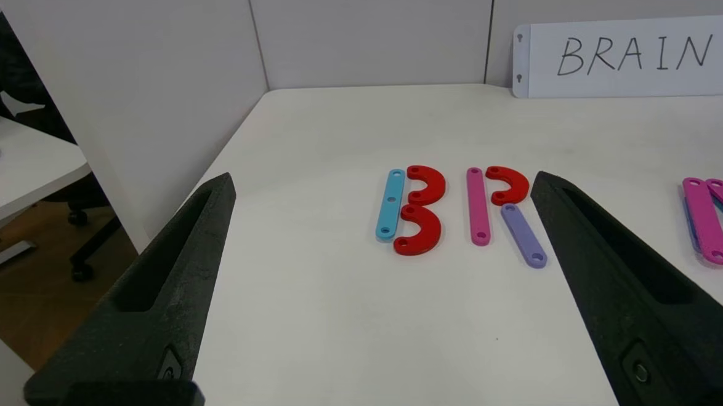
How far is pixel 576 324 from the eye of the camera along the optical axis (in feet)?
1.03

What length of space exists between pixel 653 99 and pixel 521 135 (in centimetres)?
23.8

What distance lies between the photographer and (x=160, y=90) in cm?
46.3

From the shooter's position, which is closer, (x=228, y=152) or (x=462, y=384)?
(x=462, y=384)

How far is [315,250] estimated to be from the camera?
1.320ft

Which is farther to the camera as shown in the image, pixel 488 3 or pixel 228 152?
pixel 488 3

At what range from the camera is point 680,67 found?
0.60 metres

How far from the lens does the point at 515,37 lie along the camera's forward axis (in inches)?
24.70

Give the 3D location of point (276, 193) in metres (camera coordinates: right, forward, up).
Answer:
(-0.104, 0.484, 0.012)

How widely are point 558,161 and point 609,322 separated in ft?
1.48

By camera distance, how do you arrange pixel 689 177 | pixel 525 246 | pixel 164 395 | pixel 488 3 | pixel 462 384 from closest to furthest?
pixel 164 395 < pixel 462 384 < pixel 525 246 < pixel 689 177 < pixel 488 3

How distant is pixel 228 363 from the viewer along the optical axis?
12.25 inches

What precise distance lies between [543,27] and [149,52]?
0.56 m

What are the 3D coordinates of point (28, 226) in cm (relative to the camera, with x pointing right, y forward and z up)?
(-141.8, 165.7, -10.1)

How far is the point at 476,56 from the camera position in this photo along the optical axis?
668mm

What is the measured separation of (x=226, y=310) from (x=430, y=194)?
0.795 feet

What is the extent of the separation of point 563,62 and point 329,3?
38.6 centimetres

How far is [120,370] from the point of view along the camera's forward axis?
0.06 m

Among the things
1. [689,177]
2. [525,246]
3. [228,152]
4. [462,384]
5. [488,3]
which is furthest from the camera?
[488,3]

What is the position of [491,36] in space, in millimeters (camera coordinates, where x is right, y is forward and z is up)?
(212, 647, 273)

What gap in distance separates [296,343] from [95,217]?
1729 millimetres

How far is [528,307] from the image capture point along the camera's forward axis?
1.080ft

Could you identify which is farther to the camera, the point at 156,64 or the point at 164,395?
the point at 156,64
